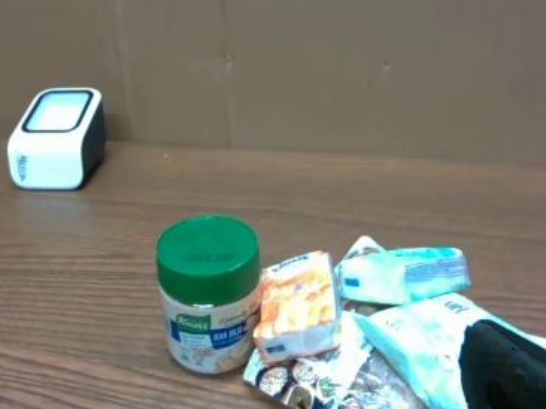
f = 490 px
Measure the jar @ column 208, row 248 for me, longest side. Give it in metres. No need to be exact. Answer: around 0.10 m
What width must the gripper clear to close on the jar @ column 208, row 248 (metres)? No need to be exact. Answer: around 0.06 m
Not the length, the width: how wide is the orange Kleenex pack @ column 297, row 330 (metres)? No need to be exact. Answer: around 0.05 m
Estimate the true distance between the jar @ column 208, row 248 and the orange Kleenex pack @ column 297, row 330. Give it in metres. No need to be exact. Answer: around 0.07 m
